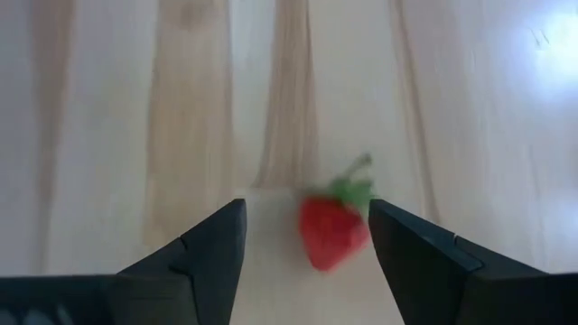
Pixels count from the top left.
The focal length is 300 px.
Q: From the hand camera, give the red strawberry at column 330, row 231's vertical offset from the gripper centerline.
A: 0.018 m down
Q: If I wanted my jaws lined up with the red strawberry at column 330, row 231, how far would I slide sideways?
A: 0.008 m to the right
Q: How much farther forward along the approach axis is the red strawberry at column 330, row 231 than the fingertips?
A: 0.016 m
